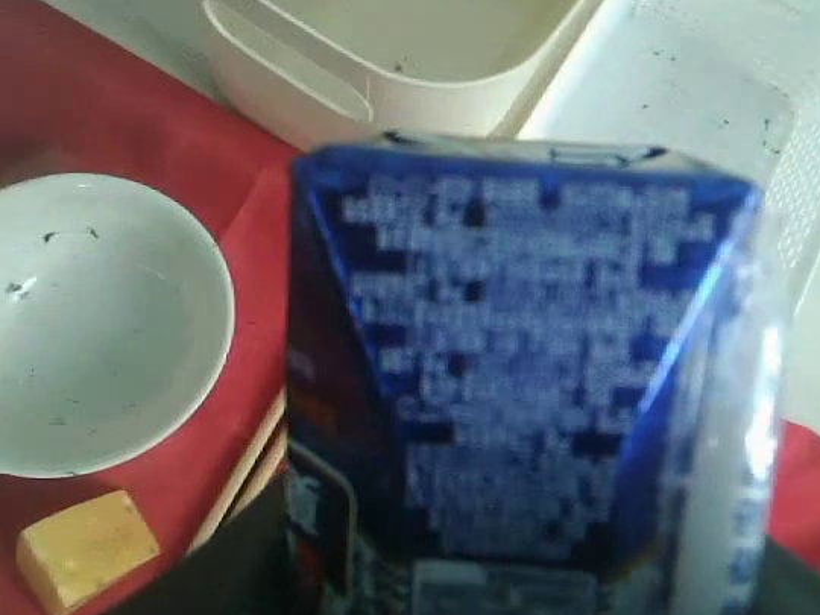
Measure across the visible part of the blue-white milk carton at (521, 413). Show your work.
True span ≈ 4.8 cm
Edge pixels: (289, 413), (778, 413)
Apparent span = 778 − 289 = 489 px
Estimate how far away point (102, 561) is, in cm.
30.2
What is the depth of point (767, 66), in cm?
46.5
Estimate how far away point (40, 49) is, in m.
0.394
